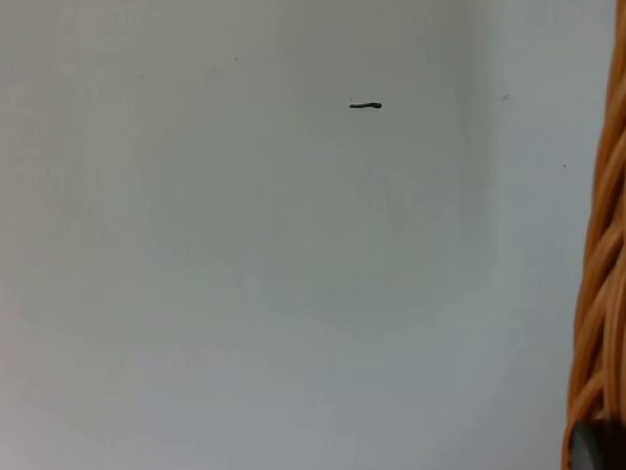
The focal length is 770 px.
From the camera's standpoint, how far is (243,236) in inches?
12.53

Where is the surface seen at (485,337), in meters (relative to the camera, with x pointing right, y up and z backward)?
(0.084, -0.050, -0.369)

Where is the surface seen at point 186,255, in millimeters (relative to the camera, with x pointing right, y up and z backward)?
(-51, -8, -312)

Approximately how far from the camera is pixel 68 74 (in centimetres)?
28.4

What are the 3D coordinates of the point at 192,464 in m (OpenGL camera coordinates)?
(-0.051, -0.098, -0.331)

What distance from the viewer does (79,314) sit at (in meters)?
0.30

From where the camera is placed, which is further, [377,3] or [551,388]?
[551,388]

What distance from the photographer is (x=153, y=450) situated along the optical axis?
12.73 inches

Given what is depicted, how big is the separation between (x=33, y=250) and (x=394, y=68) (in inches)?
6.32

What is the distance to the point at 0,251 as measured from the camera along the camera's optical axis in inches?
11.35

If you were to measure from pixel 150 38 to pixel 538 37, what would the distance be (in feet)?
0.56

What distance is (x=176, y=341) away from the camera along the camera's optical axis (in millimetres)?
317

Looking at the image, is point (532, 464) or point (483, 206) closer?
point (483, 206)

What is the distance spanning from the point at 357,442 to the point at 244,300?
0.300 ft

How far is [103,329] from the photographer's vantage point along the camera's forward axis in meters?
0.31

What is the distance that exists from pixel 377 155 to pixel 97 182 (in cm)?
11.5

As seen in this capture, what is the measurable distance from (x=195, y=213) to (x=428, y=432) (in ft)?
0.52

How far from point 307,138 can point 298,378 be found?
0.346ft

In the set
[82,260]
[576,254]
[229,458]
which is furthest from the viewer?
[576,254]

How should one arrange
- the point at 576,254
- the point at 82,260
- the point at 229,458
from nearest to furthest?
the point at 82,260
the point at 229,458
the point at 576,254

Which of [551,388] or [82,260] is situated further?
[551,388]

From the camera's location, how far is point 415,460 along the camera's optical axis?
1.213 ft

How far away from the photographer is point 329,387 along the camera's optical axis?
1.135 feet
